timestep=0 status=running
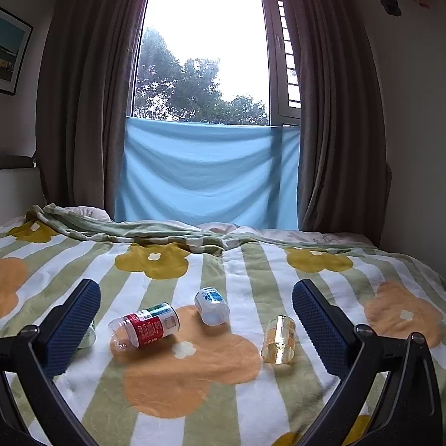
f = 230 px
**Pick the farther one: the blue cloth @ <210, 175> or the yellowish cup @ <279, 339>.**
the blue cloth

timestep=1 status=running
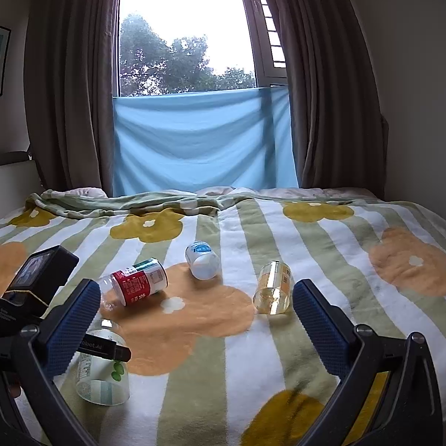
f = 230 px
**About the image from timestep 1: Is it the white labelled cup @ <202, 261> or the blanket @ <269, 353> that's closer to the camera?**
the blanket

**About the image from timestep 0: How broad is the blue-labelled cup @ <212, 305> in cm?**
~5.9 centimeters

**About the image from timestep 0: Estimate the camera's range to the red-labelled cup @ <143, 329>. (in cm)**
~35.7 centimeters

